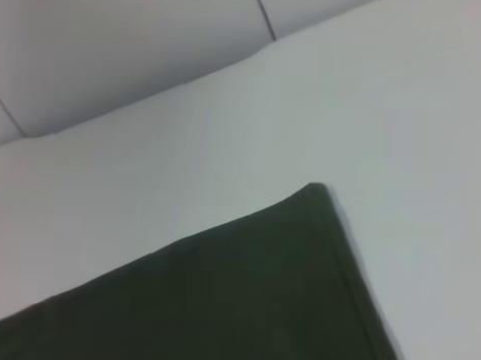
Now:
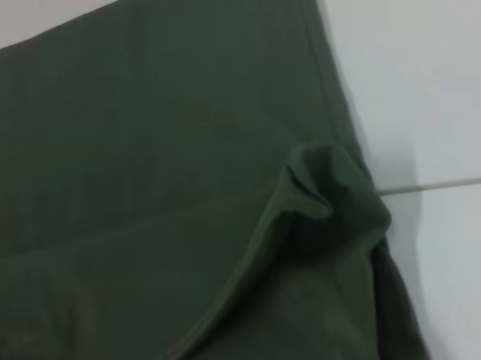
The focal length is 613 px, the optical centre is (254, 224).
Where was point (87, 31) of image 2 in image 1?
[128, 277]
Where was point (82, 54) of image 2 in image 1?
[124, 299]
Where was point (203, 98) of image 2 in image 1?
[244, 334]
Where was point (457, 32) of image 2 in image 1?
out of view
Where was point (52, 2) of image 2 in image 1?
[94, 252]
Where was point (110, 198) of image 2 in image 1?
out of view
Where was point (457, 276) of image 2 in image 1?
out of view
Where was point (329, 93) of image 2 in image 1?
[371, 321]
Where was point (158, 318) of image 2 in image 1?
out of view
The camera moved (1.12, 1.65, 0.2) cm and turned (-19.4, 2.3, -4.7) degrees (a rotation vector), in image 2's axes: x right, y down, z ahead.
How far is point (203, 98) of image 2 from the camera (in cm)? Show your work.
Match in image 1: (244, 334)
Lens distortion: small
Corrected for the turn = (244, 334) rotated by (19.4, -2.3, 4.7) degrees = (219, 122)
Parallax in y = 122 - 98 = 24 px
Pixels from centre = 122 - 224 = -102 px
Depth = (focal length × move down - pixels from centre × move ahead) / parallax = (613 × 1.65 - (-102) × 0.2) / 24 = (1011.45 - (-20.4)) / 24 = 1031.85 / 24 = 43.0 cm
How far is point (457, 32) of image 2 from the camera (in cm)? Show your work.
Match in image 1: out of view, so can't triangulate
Estimated depth ≈ 39.6 cm
